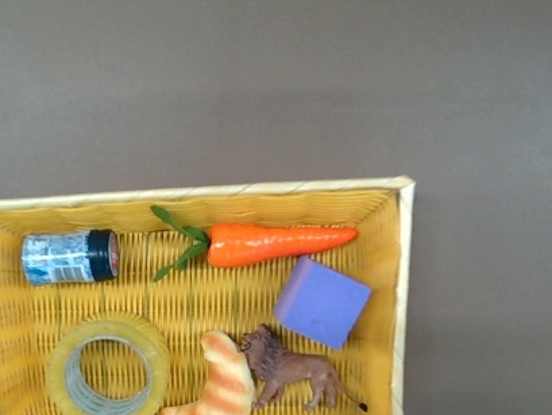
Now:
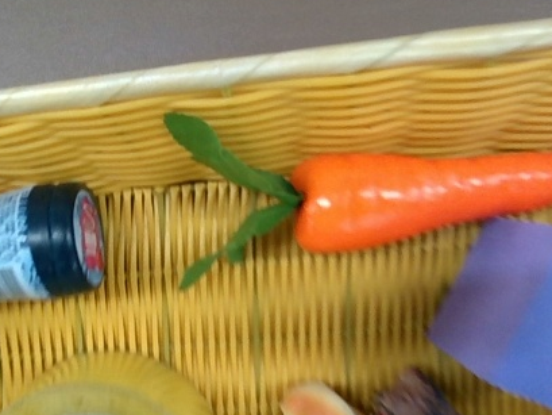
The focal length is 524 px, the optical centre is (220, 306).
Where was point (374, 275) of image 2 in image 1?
[248, 278]
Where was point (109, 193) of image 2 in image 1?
[122, 233]
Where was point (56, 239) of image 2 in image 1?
[100, 255]
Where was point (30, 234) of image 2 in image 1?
[89, 252]
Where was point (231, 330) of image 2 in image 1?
[178, 302]
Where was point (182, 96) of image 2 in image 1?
[158, 200]
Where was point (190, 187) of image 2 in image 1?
[161, 232]
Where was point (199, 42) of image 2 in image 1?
[168, 164]
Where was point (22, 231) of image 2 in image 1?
[85, 251]
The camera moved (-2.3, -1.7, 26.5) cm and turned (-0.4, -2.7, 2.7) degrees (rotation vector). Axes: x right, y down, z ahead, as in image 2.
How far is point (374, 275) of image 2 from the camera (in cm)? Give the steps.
In image 1: (248, 278)
Lens distortion: small
Corrected for the turn = (248, 278) rotated by (0.4, 2.7, -2.7) degrees = (271, 272)
Shift in x = 271 - 374 = -103 px
Pixels from centre = 271 - 220 = 51 px
Depth = (focal length * move right - pixels from centre * move ahead) / shift = (524 * (-2.3) - 51 * 26.5) / (-103) = (-1205.2 - 1351.5) / (-103) = -2556.7 / (-103) = 24.8 cm
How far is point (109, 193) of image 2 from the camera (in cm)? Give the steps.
In image 1: (122, 233)
Lens distortion: small
Corrected for the turn = (122, 233) rotated by (0.4, 2.7, -2.7) degrees = (144, 234)
Shift in y = 234 - 193 = 41 px
Pixels from centre = 234 - 306 = -72 px
Depth = (focal length * move down - pixels from centre * move ahead) / shift = (524 * (-1.7) - (-72) * 26.5) / 41 = (-890.8 - (-1908)) / 41 = 1017.2 / 41 = 24.8 cm
